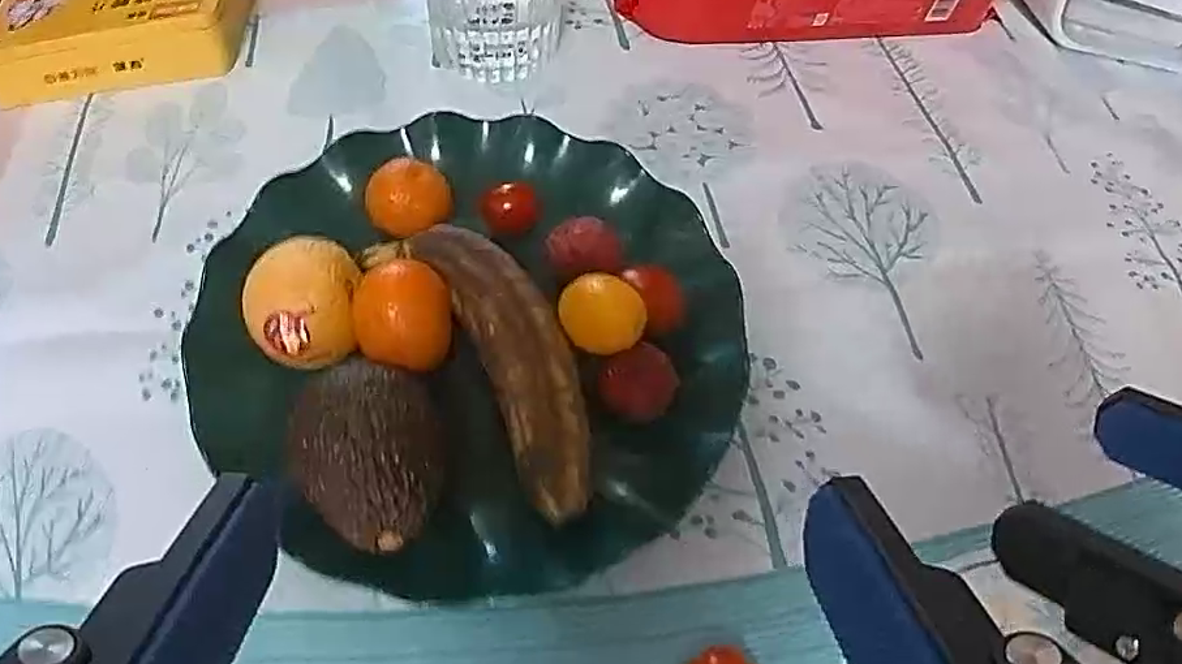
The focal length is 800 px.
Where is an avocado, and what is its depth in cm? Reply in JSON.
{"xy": [365, 426], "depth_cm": 26.8}
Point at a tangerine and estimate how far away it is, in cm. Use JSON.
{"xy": [402, 302], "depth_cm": 30.8}
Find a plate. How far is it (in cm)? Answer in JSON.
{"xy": [488, 543], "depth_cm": 29.4}
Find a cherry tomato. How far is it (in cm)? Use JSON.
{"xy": [510, 208], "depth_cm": 37.2}
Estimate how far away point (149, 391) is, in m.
0.34
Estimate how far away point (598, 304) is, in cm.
31.3
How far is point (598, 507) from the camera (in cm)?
30.3
